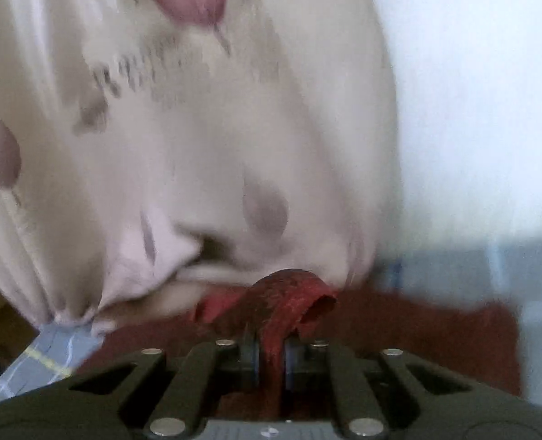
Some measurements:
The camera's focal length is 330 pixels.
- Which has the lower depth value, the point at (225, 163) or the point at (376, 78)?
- The point at (376, 78)
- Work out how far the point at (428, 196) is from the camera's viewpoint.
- 0.325 m
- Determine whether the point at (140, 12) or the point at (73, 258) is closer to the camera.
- The point at (140, 12)
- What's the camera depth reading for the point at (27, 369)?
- 0.500 m
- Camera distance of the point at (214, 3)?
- 0.294 m
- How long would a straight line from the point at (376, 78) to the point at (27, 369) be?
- 0.760 m
